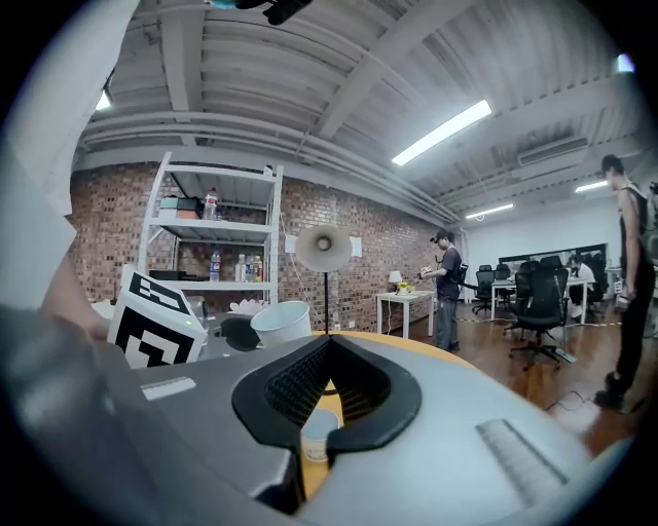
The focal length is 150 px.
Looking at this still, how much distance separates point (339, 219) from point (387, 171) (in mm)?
1025

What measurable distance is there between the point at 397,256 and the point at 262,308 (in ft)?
8.83

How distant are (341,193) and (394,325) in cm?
235.1

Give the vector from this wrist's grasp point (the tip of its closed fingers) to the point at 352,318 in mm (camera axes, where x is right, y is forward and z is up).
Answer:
(295, 1974, -791)

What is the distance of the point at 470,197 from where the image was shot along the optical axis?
8.628 feet

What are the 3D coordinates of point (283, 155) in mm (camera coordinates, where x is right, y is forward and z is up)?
(-657, 1824, 1408)

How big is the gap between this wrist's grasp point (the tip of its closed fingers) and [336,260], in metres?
0.33

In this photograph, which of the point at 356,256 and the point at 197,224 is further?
the point at 356,256

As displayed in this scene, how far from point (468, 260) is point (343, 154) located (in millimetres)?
4592

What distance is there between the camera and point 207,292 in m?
1.29

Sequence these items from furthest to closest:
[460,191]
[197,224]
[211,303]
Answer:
1. [460,191]
2. [211,303]
3. [197,224]

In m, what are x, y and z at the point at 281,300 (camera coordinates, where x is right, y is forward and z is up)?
(-0.565, 1.655, -0.466)

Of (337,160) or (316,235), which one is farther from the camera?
(337,160)

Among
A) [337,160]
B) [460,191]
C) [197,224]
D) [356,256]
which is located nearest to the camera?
[197,224]

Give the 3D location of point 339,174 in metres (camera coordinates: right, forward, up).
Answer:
(0.128, 2.243, 1.333)

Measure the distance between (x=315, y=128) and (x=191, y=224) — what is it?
69.18 inches

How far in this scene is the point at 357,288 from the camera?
2171mm

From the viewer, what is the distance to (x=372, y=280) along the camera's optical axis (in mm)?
2325

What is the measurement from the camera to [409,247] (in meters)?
2.92

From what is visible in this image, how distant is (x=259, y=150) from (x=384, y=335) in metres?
2.38

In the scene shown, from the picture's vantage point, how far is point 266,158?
67.34 inches

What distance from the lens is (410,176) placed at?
2.35m

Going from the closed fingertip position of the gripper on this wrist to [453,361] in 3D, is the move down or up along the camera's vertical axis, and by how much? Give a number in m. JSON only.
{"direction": "down", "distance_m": 0.325}

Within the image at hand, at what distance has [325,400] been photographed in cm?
32.1

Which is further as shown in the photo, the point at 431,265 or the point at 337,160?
the point at 431,265

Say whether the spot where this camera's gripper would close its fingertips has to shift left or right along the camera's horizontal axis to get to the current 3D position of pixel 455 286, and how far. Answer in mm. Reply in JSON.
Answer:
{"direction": "right", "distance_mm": 1533}

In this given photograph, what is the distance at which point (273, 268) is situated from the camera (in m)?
1.06
